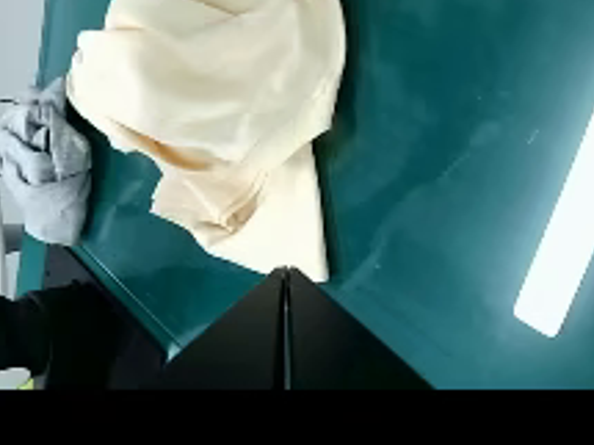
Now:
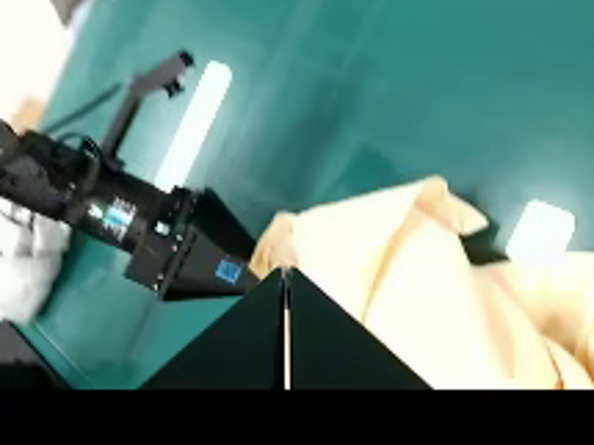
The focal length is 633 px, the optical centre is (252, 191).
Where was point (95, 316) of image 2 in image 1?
[129, 232]
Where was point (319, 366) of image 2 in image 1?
on the gripper
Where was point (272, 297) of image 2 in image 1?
on the gripper
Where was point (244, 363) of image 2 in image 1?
on the gripper
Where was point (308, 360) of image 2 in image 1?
on the gripper
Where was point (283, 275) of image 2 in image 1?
on the gripper
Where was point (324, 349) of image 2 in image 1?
on the gripper
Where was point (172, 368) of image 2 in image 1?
on the gripper
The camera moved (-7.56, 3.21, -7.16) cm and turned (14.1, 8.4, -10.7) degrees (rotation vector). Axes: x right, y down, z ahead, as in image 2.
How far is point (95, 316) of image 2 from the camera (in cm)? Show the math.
Same point in image 1: (129, 232)
Lens distortion: small
Corrected for the turn = (129, 232) rotated by (-14.1, -8.4, 10.7) degrees = (0, 363)
Disparity in x = 0 − 95 = -95 px
Pixels from centre = 0 − 252 = -252 px
Depth = (focal length × move right − pixels from centre × move ahead) ÷ disparity = (633 × (-7.56) − (-252) × (-7.16)) ÷ (-95) = (-4785.48 − 1804.32) ÷ (-95) = -6589.8 ÷ (-95) = 69.4 cm
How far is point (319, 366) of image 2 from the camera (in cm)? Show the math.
Same point in image 1: it moves with the camera, so can't triangulate
Depth ≈ 11.8 cm
